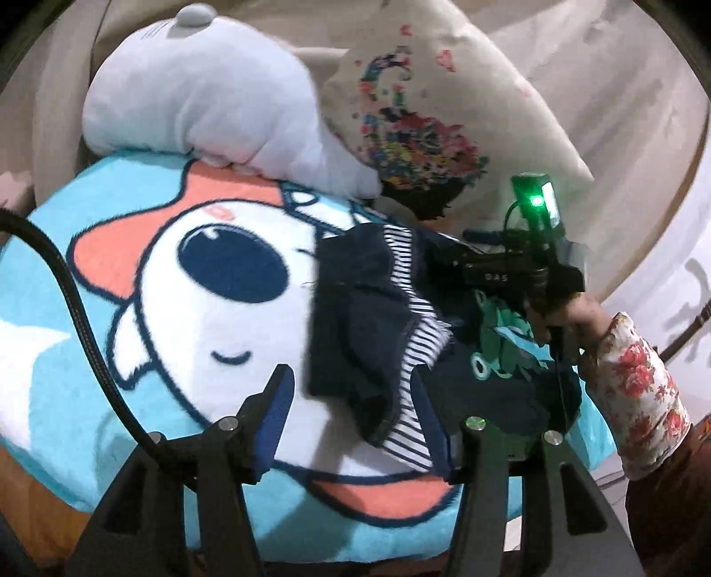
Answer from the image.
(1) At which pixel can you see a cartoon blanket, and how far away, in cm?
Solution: (177,275), 17.7 cm
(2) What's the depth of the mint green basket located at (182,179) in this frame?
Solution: I'd need a view that shows the mint green basket, and this one doesn't.
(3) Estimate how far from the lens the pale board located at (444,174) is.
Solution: I can't find the pale board in this picture.
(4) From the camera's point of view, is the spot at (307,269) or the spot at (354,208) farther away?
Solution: The spot at (354,208).
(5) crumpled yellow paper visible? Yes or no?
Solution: No.
